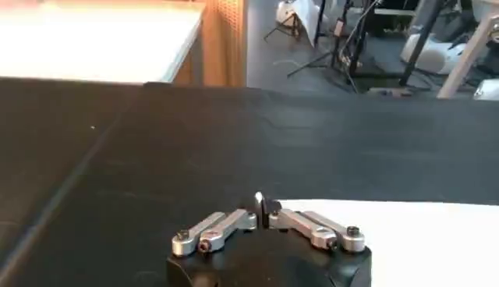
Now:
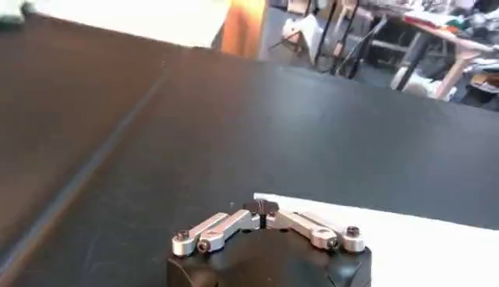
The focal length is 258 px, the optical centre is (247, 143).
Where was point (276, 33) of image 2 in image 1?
[269, 20]
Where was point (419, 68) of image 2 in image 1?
[433, 32]
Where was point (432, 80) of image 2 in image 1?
[450, 46]
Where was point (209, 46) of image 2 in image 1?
[169, 74]
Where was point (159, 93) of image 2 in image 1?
[70, 194]
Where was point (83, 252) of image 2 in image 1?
out of view
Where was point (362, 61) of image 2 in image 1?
[367, 34]
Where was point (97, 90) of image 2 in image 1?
out of view
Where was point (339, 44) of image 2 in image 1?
[339, 22]
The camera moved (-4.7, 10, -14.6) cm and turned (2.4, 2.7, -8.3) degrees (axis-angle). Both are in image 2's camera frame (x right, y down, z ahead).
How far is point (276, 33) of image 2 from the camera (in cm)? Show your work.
Same point in image 1: (269, 20)
Lens distortion: small
With the camera's turn undone = (269, 20) rotated by (-2.4, -2.7, 8.3) degrees = (273, 37)
Shift in y = 37 - 33 = 4 px, too small to triangulate
Depth by eye ≈ 400.0 cm
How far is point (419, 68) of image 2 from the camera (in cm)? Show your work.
Same point in image 1: (433, 32)
Lens distortion: small
With the camera's turn undone = (433, 32) rotated by (-2.4, -2.7, 8.3) degrees = (425, 74)
Shift in x = 425 - 419 = 6 px, too small to triangulate
Depth by eye ≈ 276.3 cm
